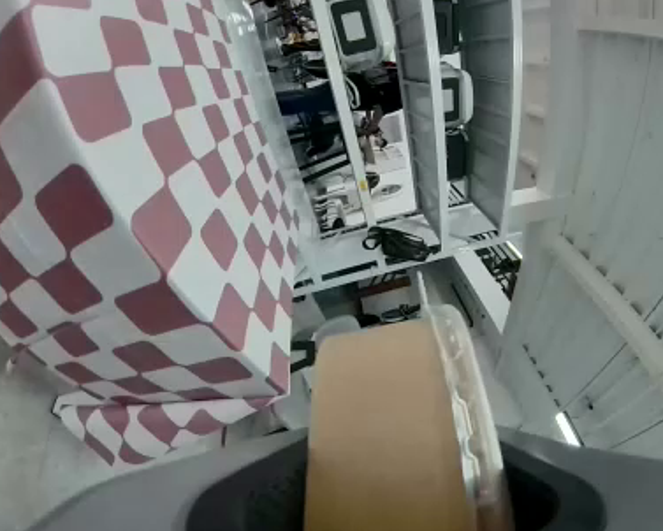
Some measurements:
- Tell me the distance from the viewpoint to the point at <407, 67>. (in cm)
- ~152 cm
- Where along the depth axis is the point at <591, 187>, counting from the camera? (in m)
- ~1.71 m
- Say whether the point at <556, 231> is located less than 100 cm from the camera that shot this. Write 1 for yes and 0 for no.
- 0
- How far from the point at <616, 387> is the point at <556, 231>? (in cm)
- ~190 cm
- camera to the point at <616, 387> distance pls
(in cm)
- ~158 cm
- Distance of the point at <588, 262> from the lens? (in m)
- ~1.93 m
